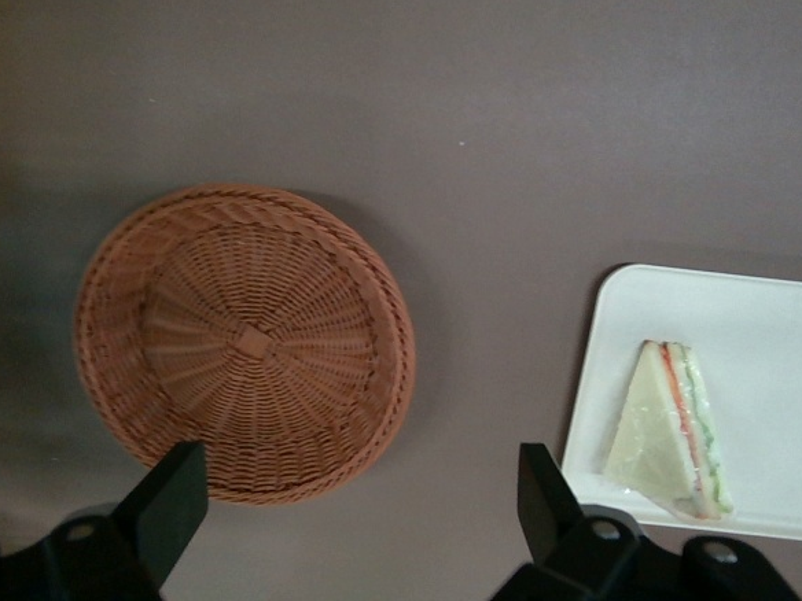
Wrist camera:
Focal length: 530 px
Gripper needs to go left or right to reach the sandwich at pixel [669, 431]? right
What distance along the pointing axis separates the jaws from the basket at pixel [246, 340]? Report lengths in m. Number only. 0.319
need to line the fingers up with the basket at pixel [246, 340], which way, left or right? left
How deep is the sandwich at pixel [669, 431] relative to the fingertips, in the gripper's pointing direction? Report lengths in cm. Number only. 28.8
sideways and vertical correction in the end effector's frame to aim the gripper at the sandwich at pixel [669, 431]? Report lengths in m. 0.248 right, 0.133 down
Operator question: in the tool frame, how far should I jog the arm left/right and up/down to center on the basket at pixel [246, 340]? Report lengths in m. 0.132 left, 0.058 down
